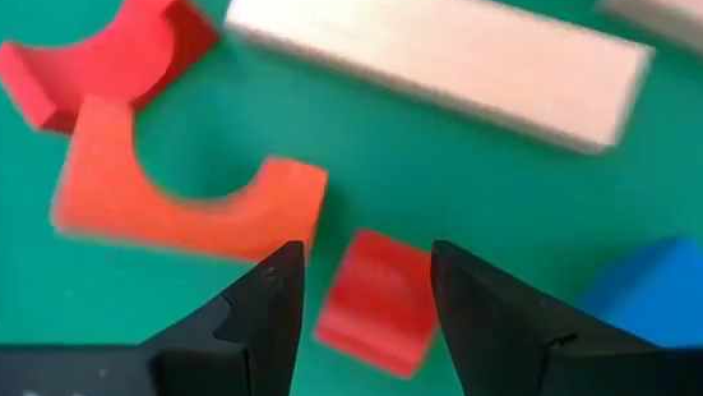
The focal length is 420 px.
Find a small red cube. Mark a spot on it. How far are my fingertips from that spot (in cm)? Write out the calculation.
Where the fingertips would meet: pixel (370, 266), depth ≈ 11.0 cm
Small red cube: pixel (374, 298), depth ≈ 11.6 cm
Forward = object depth - fingertip depth = 11.6 - 11.0 = 0.6 cm
Right of the fingertips ≈ 0.2 cm
Down from the fingertips ≈ 1.0 cm
Distance = √(forward² + right² + down²) = √(0.6² + 0.2² + 1.0²) = 1.2 cm
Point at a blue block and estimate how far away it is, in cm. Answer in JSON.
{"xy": [661, 285], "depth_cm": 10.1}
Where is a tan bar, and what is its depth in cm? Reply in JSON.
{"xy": [431, 50], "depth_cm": 12.2}
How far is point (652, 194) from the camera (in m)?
0.120
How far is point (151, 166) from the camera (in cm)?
14.6
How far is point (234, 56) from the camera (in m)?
0.144
